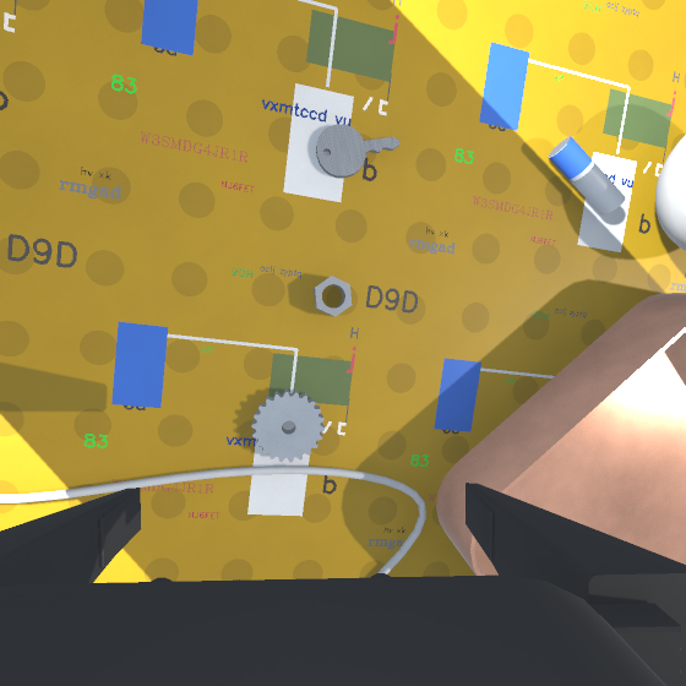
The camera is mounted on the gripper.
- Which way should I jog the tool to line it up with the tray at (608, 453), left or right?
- right
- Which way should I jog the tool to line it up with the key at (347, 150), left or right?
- right
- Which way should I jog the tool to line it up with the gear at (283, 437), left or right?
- left
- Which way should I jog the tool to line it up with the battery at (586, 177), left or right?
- right
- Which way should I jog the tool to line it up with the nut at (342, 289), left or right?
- right
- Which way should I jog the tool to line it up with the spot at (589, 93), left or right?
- right
